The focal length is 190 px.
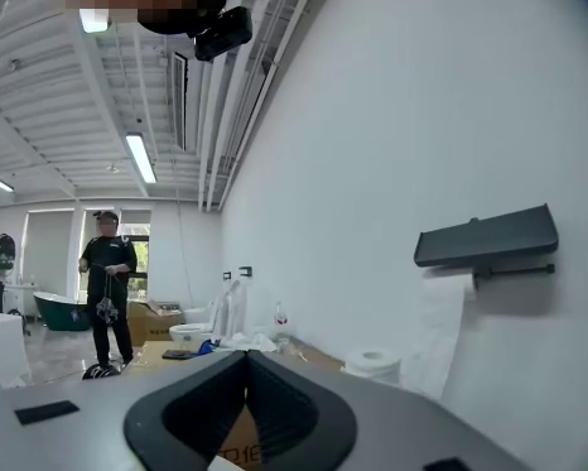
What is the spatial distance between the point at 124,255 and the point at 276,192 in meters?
1.522

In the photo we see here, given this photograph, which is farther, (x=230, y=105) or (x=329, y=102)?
(x=230, y=105)

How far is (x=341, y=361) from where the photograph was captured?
2.097ft

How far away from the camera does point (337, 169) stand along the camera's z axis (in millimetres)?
791

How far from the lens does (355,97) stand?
69.0cm

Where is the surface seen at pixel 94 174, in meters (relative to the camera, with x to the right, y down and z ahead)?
(-3.143, -1.127, 2.030)

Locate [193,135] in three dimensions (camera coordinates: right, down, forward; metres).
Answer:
(-1.056, -1.145, 1.833)

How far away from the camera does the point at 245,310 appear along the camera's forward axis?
104.7cm

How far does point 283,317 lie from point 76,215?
4.245 m

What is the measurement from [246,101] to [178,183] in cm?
217.0

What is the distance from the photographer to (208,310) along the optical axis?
2.629 m

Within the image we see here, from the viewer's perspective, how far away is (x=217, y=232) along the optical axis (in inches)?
137.00

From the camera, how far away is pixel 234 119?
5.604 feet

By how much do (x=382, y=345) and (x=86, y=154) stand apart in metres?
3.600

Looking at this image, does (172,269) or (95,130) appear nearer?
(95,130)

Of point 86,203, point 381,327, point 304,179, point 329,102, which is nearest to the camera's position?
point 381,327

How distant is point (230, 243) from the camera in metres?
2.698

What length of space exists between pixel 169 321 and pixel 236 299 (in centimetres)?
176.3

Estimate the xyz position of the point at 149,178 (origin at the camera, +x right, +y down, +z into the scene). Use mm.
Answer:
(-2044, -898, 2255)

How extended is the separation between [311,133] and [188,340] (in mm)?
2005

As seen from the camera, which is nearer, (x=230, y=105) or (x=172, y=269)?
(x=230, y=105)

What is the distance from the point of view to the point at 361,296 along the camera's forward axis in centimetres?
62.8

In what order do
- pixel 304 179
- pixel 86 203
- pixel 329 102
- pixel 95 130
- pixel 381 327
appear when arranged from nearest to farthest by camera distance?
pixel 381 327
pixel 329 102
pixel 304 179
pixel 95 130
pixel 86 203
